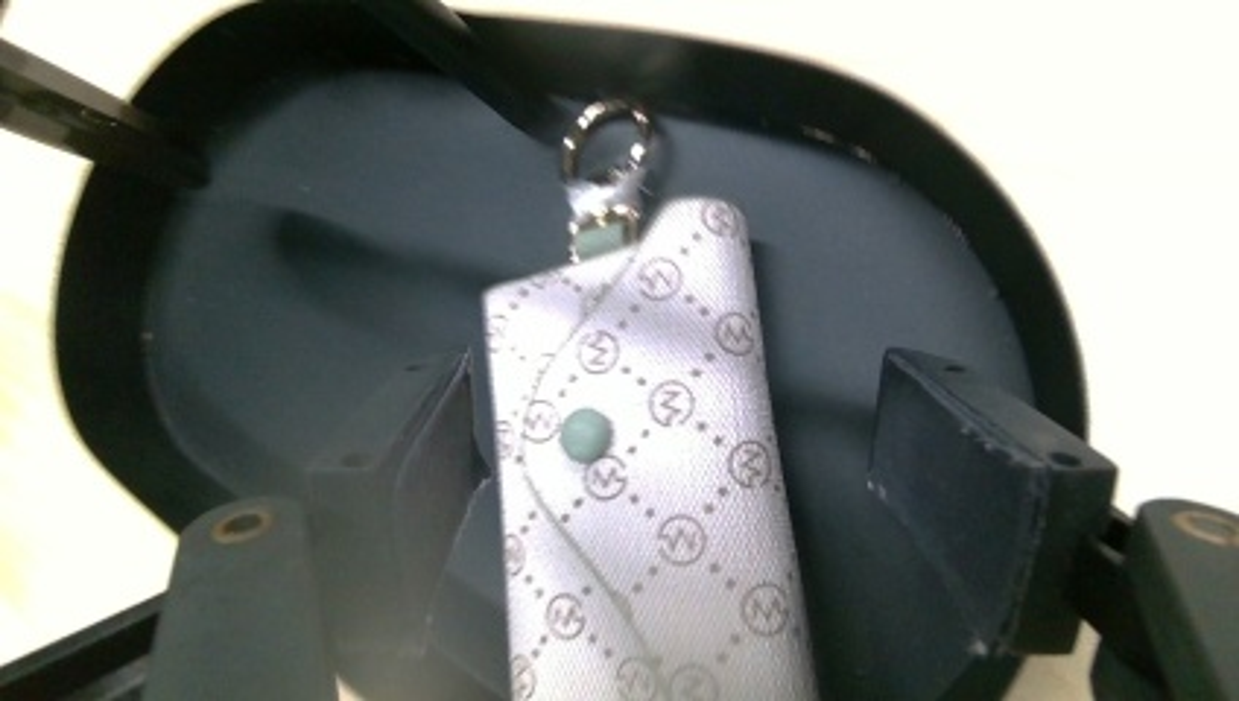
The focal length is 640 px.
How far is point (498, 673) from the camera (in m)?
0.149
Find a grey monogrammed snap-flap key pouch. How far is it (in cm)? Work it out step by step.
Pixel: (656, 600)
Opposite edges: (499, 466), (776, 446)
Apparent span = sqrt((776 - 499)**2 + (466 - 446)**2) = 278 px
Real span ~ 5.4 cm
Depth = focal length * real span / apparent span = 640 * 5.4 / 278 = 12.4 cm
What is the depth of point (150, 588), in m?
0.209
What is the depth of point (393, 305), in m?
0.186
